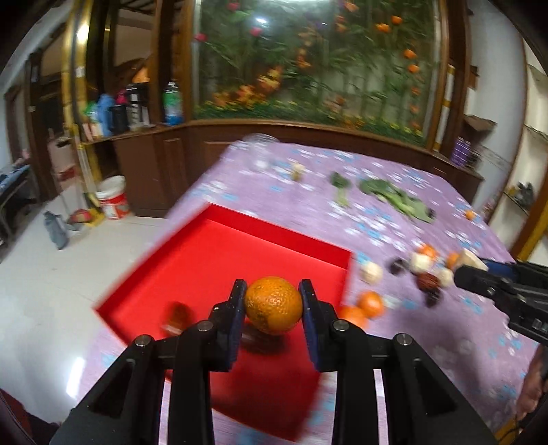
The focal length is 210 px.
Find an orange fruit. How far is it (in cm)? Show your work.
Location: (273, 303)
Opposite edges: (251, 284), (294, 326)
Size in the image = √((294 − 251)² + (326 − 284)²) = 60 px
Physical size ≈ 3.0 cm
Depth = focal length × physical size / size in the image = 210 × 3.0 / 60 = 10.5 cm
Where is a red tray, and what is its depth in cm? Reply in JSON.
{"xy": [267, 393], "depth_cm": 15.3}
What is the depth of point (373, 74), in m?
1.01
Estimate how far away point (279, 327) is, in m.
0.10
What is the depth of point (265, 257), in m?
0.29
